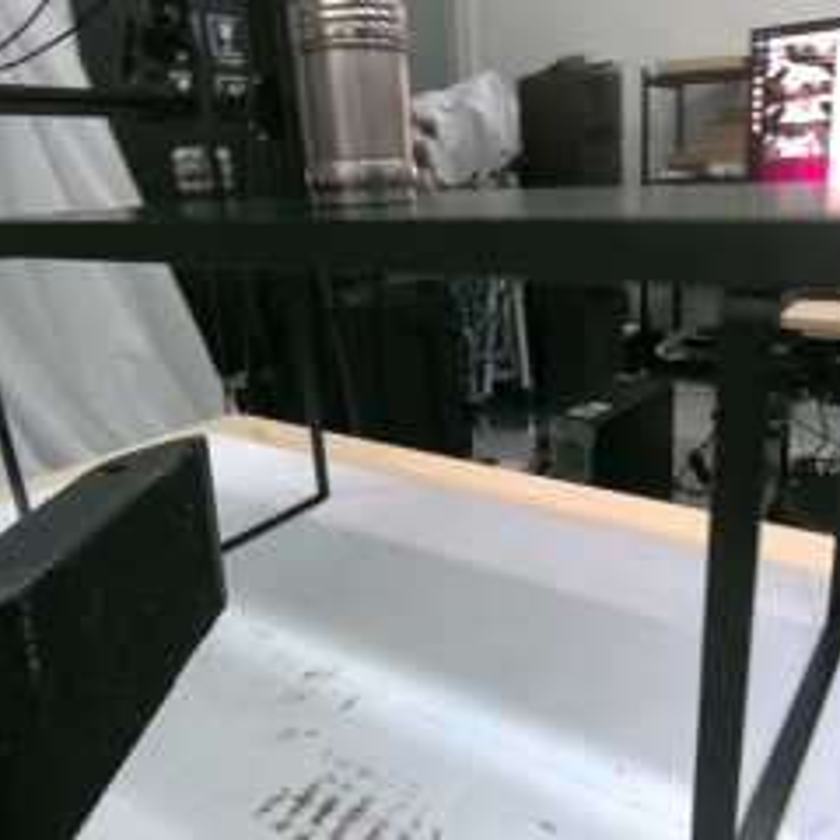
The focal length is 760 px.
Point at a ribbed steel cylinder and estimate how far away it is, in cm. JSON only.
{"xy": [351, 40], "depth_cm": 26.6}
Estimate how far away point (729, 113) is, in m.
3.023
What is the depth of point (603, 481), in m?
1.785
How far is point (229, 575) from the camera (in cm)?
46.1
